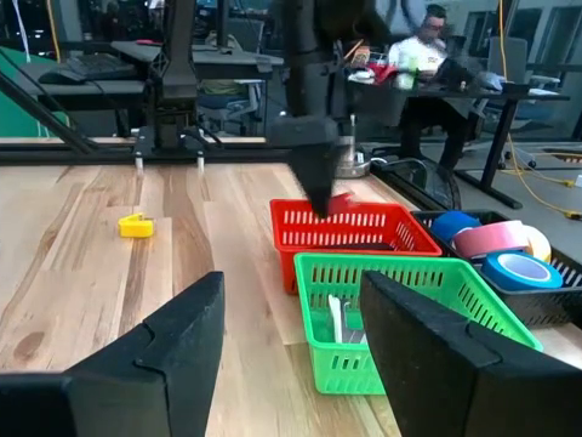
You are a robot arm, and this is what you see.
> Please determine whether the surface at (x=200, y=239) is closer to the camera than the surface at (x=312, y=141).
no
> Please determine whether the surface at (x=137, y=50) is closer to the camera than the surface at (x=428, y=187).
no
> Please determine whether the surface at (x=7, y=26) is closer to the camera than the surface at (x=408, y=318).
no
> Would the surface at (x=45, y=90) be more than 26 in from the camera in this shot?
yes
